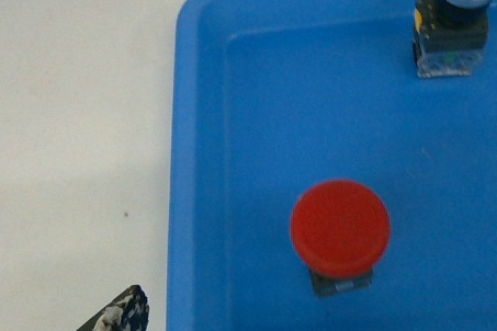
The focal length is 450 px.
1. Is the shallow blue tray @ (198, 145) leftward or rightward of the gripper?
Left
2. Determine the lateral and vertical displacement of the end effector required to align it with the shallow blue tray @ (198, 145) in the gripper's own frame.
Left by 0.058 metres / down by 0.024 metres
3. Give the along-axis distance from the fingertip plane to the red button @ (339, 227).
About 0.065 metres
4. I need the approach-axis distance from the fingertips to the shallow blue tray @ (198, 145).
About 0.146 metres
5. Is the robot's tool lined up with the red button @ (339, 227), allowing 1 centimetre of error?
No
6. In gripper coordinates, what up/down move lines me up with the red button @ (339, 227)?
Down by 0.023 metres
